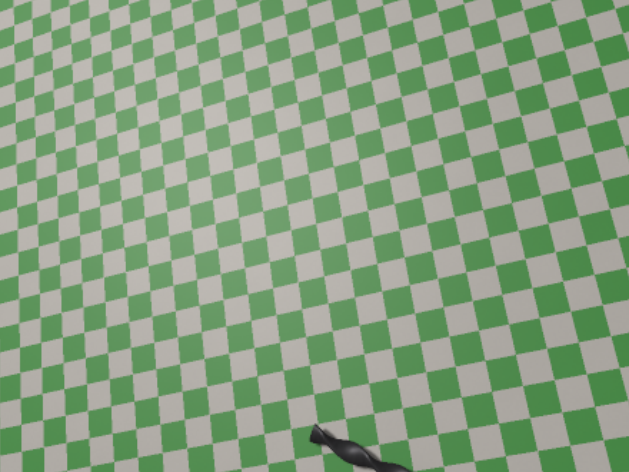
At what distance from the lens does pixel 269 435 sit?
0.734 ft

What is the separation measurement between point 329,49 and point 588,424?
132 millimetres

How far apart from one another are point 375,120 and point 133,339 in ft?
0.324

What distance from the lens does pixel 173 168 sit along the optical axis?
10.08 inches

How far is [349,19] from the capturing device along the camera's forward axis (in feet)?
0.811

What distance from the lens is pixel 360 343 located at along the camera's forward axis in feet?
0.725

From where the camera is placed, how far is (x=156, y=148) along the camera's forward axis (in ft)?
0.854

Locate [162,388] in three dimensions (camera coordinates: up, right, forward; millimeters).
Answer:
(-45, -45, 239)

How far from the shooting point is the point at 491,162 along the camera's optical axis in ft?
0.723

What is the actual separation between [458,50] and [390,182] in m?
0.044

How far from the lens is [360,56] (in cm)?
24.3

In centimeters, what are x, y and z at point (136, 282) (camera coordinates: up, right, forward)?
(-1.4, -5.5, 25.0)

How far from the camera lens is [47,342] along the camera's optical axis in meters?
0.256

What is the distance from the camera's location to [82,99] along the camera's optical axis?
27.6cm

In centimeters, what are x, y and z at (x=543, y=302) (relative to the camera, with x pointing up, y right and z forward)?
(-1.7, 6.0, 20.7)
